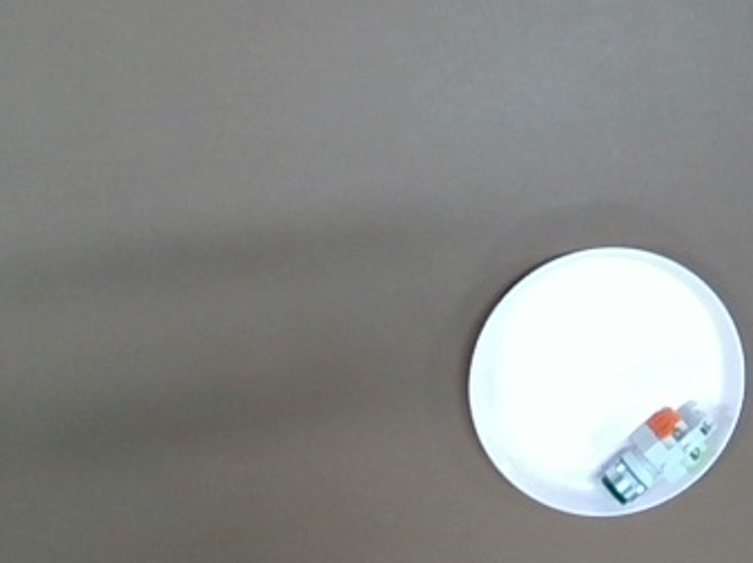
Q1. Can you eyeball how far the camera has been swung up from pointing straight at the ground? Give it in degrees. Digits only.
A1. 9

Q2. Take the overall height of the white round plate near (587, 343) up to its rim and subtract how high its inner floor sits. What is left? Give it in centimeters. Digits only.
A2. 1.2

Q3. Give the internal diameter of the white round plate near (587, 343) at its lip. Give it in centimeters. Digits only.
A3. 17.3

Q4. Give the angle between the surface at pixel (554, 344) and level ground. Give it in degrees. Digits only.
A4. 2

